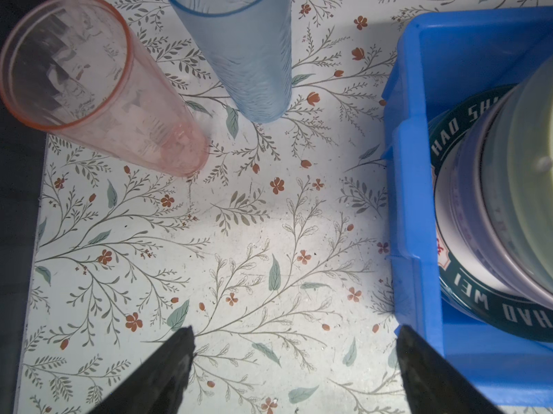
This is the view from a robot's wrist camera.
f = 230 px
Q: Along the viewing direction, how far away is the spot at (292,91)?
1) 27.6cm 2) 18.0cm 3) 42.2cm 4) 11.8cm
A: 1)
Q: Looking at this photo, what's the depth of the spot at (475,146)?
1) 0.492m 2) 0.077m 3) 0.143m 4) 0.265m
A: 3)
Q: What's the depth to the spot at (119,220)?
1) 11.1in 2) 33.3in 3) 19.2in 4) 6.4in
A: 1)
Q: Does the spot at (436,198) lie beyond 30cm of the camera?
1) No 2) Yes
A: 1)
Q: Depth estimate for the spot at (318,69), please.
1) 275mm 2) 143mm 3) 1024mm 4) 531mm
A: 1)
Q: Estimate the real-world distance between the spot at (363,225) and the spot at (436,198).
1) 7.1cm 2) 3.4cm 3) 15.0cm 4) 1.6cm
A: 1)
